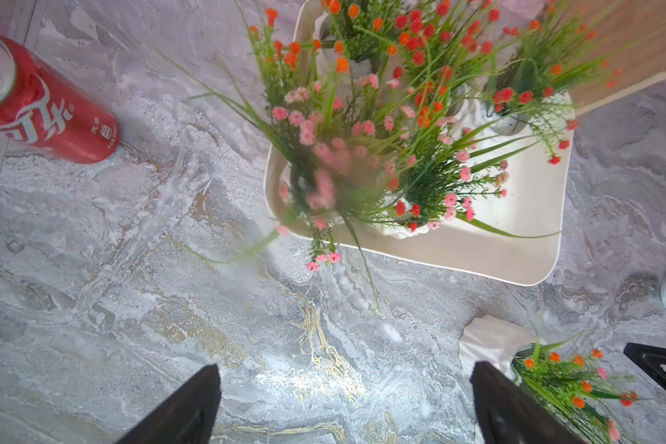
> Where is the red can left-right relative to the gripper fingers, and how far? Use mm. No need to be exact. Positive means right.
-232
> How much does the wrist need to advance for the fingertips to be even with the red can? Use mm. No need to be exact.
149
